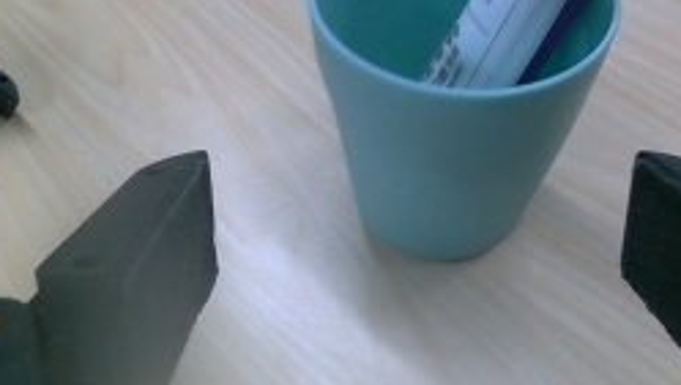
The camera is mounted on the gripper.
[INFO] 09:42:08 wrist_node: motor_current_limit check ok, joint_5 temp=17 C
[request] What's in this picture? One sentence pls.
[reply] A gripper's dark fingers sit on either side of a teal cup with a couple of items in it, on a pale wood-grain surface.
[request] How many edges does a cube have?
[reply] 12 edges
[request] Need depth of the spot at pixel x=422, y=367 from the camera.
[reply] Roughly 20.4 centimetres.
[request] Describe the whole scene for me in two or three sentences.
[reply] A teal cup holding a white tube-like item and something dark blue or purple stands on a light wood-grain surface. Dark gripper fingers show at the left and right edges. A small black object is partly visible at the far left.
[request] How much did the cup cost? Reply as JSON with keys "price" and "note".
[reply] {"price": null, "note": "can't tell the price from a photo"}
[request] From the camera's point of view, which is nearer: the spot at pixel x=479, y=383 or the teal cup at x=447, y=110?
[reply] The teal cup at x=447, y=110 is in front.
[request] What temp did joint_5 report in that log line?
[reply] 17 C
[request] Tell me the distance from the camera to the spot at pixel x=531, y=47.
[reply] Close to 16.9 centimetres.
